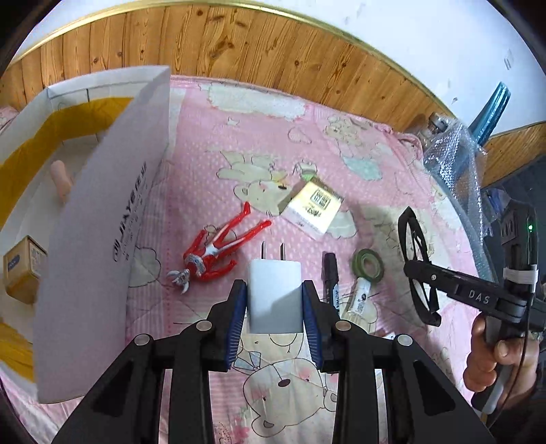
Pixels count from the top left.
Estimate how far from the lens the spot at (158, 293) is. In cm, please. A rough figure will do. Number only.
17
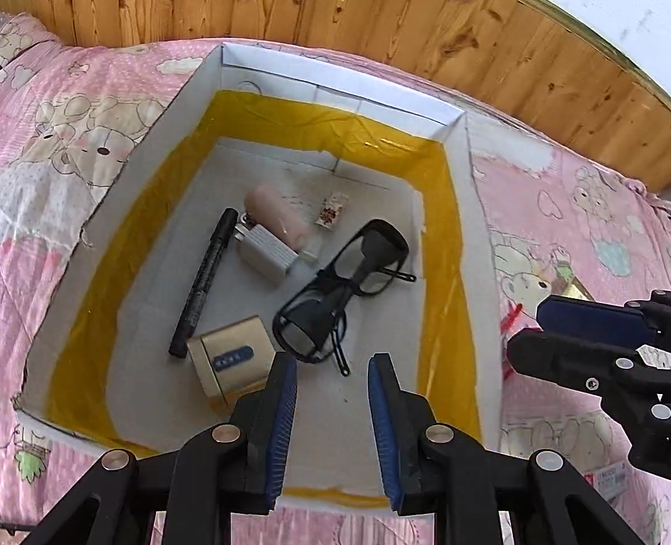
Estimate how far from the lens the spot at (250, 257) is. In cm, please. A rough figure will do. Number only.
29
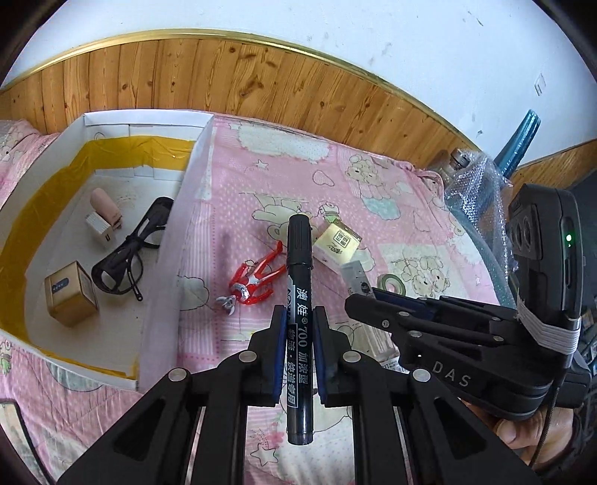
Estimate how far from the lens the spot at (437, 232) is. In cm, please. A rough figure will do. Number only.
50
